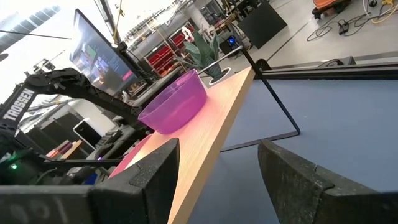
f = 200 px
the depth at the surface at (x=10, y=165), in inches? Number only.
15.6
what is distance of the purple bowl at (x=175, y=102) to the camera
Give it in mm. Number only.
256
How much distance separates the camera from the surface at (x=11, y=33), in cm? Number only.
283.0
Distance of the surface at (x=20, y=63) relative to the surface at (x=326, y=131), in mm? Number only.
4917
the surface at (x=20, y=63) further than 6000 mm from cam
No.
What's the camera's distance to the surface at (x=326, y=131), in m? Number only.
0.304
